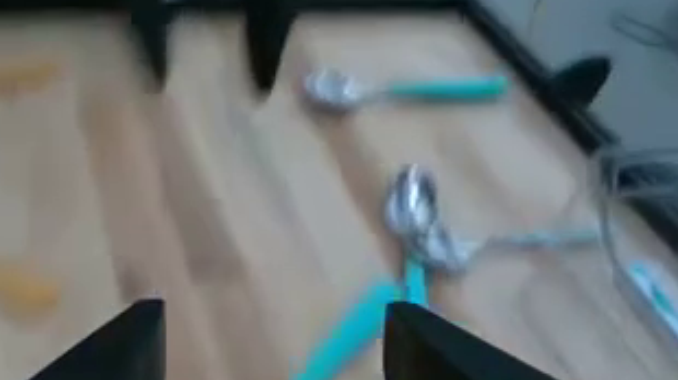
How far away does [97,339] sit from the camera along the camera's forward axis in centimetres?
8.5

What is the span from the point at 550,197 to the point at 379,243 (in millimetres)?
163

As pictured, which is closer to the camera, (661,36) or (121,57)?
(121,57)

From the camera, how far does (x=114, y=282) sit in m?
0.397

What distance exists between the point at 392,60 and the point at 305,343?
330 millimetres

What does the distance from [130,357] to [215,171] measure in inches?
16.37

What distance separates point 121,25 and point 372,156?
240 mm

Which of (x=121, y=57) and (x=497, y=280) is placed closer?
(x=497, y=280)

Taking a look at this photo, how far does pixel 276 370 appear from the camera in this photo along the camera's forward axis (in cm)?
39.1

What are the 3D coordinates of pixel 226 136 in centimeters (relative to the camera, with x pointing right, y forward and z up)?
(-8.4, 51.9, 4.0)

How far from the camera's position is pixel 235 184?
48.6 centimetres

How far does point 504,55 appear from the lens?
709 mm

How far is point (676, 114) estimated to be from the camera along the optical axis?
8.424 ft

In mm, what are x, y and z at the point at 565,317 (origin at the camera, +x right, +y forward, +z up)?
(144, 490, -84)

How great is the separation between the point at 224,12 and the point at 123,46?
4.51 inches

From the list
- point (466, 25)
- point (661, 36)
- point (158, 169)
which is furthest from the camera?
point (661, 36)

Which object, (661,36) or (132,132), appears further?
(661,36)

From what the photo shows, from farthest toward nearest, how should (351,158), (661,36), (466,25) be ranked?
(661,36) → (466,25) → (351,158)

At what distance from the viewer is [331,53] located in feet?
2.093

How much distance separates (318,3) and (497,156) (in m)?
0.225

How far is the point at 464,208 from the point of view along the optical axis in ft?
1.773

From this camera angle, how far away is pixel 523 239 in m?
0.530

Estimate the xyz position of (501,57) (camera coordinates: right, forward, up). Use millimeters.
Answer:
(150, 712, 125)
